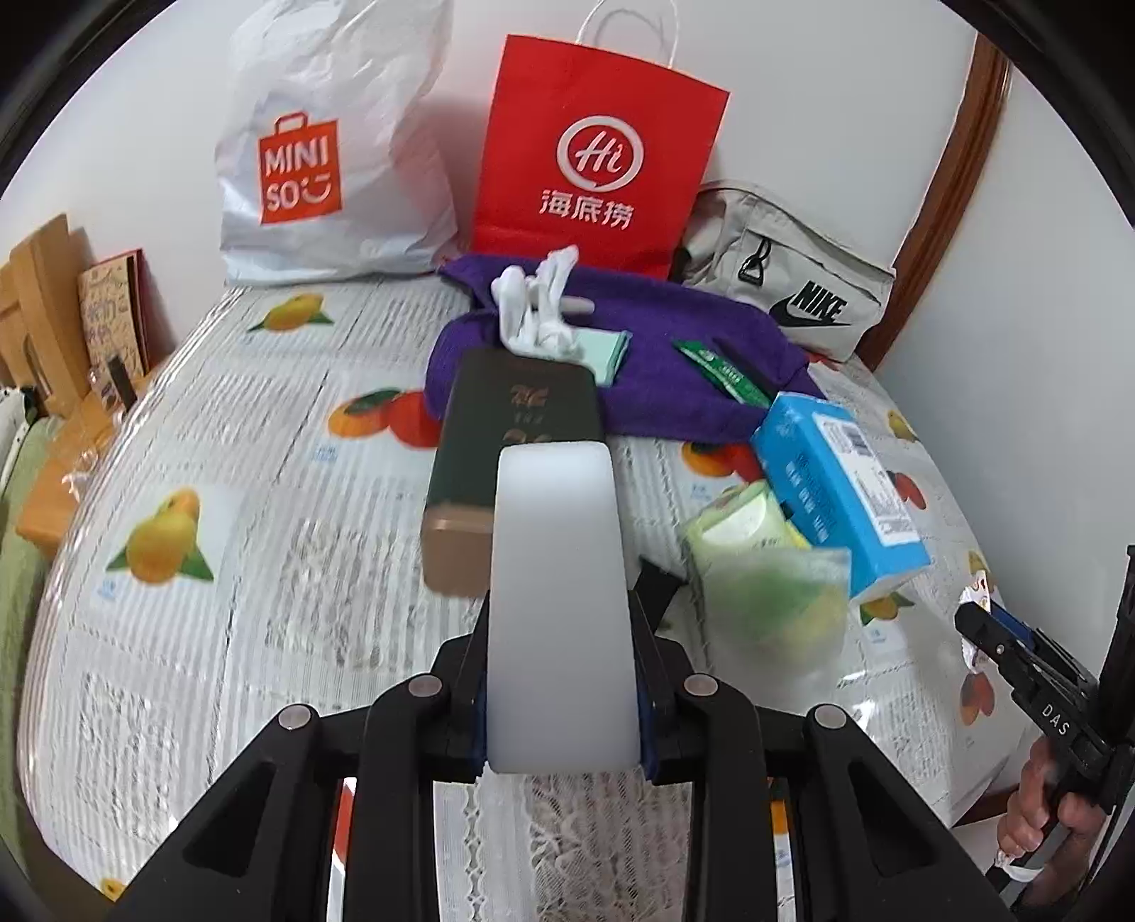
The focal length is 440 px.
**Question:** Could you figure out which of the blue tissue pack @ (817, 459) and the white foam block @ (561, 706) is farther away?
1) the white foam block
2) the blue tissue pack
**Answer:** 2

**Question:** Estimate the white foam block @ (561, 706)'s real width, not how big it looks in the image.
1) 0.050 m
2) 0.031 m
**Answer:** 2

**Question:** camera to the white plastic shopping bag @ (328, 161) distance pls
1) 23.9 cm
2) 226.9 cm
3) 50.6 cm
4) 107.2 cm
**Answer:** 1

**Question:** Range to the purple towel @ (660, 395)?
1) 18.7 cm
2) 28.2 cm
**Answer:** 2

